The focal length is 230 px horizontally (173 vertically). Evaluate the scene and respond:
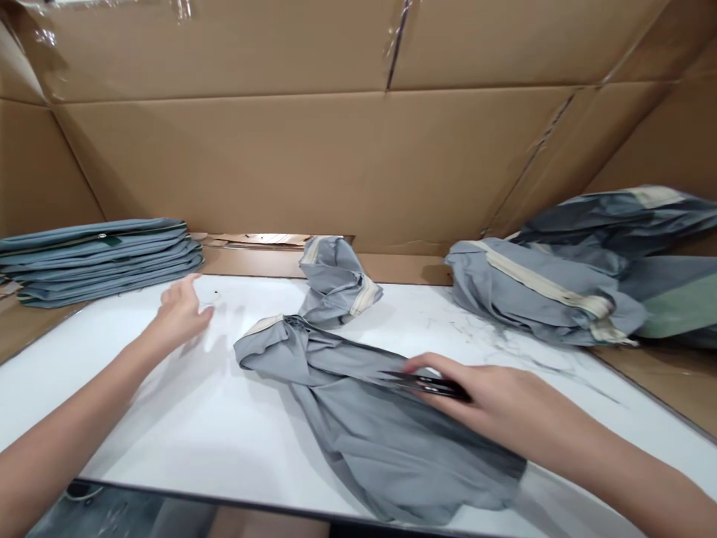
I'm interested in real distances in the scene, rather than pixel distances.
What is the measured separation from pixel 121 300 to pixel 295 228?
1.527 feet

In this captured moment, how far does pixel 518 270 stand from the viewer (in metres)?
0.54

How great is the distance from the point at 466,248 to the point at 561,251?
16.9 centimetres

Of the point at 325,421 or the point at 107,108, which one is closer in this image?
the point at 325,421

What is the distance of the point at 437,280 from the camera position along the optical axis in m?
0.60

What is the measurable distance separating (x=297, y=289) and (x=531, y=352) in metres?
0.36

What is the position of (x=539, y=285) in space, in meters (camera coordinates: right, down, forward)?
(0.285, 0.036, 0.521)

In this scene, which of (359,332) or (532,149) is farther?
(532,149)

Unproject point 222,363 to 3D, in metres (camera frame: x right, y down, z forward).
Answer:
(-0.177, 0.171, 0.277)

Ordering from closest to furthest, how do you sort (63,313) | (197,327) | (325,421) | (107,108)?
1. (325,421)
2. (197,327)
3. (63,313)
4. (107,108)

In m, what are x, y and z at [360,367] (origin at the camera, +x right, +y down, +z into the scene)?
(0.001, 0.144, 0.277)

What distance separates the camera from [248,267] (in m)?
0.53

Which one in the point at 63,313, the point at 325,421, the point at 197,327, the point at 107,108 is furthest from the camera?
the point at 107,108

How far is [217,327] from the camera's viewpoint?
335mm

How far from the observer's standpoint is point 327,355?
0.29 metres

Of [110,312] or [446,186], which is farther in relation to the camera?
[446,186]

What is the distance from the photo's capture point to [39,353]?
0.21 m

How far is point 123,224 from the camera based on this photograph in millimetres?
342

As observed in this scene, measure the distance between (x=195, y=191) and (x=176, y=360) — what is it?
564mm

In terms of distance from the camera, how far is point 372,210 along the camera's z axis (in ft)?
2.00

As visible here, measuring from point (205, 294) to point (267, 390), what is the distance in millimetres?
271

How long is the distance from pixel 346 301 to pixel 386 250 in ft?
1.18

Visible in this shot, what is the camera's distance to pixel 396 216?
2.064 feet
